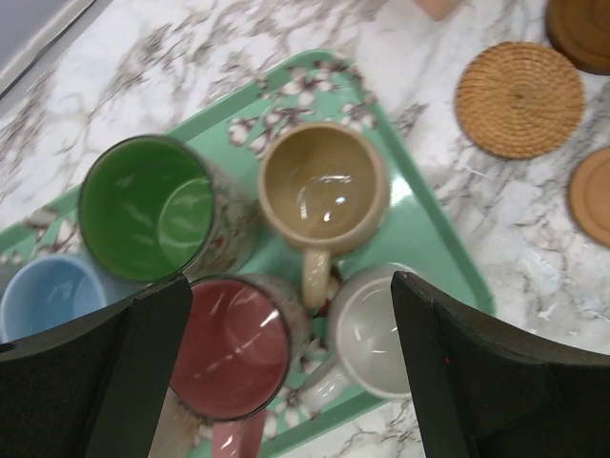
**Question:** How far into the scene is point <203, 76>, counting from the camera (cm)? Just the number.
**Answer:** 37.8

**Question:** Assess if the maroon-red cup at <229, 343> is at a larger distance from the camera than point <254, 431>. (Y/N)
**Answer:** Y

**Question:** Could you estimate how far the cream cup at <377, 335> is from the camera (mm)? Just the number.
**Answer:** 318

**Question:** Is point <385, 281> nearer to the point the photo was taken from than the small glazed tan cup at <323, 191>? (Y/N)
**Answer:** Y

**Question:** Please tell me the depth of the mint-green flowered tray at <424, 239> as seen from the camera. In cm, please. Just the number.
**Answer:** 32.8

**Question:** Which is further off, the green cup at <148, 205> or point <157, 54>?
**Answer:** point <157, 54>

